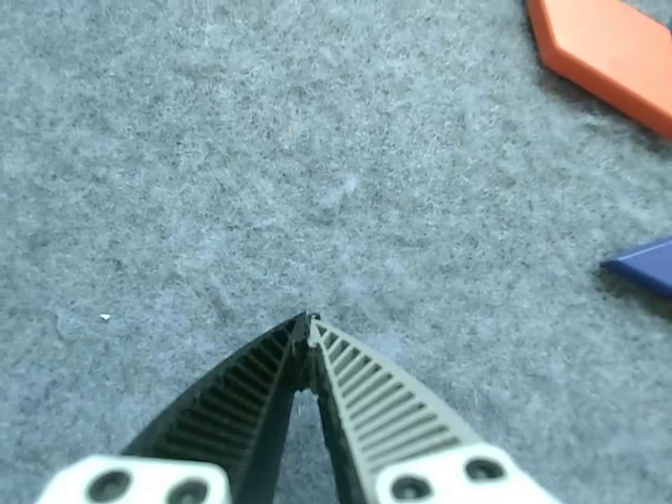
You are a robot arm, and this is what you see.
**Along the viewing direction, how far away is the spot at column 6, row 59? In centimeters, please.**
15.8 centimeters

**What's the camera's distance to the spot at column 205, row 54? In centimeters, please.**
15.5 centimeters

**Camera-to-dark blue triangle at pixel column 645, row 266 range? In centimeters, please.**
12.9 centimeters

